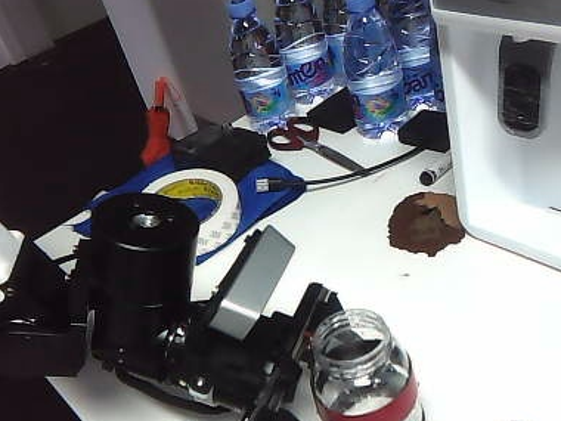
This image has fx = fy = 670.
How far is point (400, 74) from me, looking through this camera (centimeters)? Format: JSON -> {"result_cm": 79.5}
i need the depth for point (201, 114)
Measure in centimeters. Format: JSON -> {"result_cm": 222.9}
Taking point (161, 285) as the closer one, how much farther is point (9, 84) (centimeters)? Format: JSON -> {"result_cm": 292.6}
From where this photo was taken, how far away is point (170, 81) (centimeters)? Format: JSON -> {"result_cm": 223.1}
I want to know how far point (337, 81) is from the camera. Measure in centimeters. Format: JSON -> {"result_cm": 91.3}
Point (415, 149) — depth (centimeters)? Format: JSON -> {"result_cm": 75.3}
